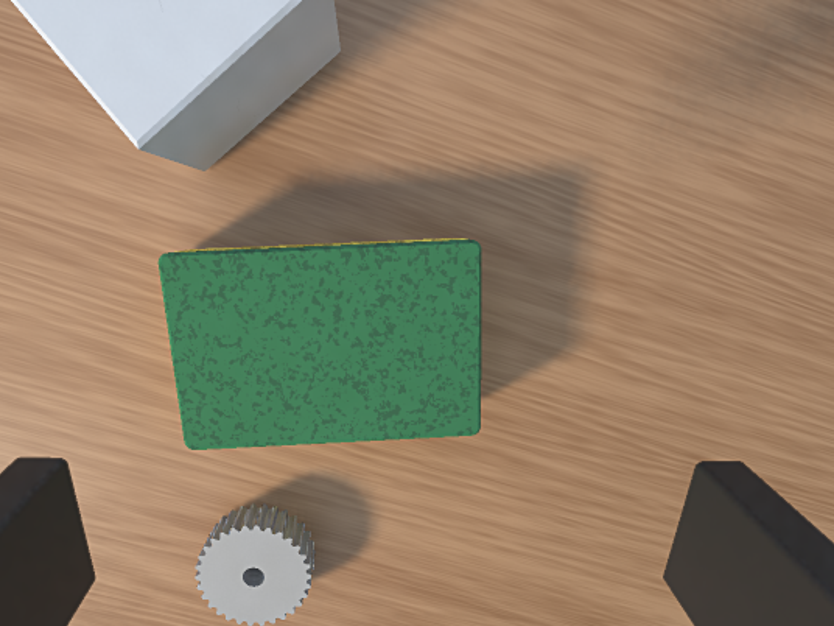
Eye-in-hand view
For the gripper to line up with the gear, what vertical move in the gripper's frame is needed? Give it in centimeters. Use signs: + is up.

-7.5

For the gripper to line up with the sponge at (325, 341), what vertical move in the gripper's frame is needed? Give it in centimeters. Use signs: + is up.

0.4

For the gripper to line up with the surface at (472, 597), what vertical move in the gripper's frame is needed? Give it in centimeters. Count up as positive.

-11.1

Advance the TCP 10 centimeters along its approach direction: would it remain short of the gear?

no

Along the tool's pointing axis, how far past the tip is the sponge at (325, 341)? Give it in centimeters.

8.1

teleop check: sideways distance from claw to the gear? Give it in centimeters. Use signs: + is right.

-4.1

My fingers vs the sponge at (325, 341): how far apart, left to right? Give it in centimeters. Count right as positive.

-1.6

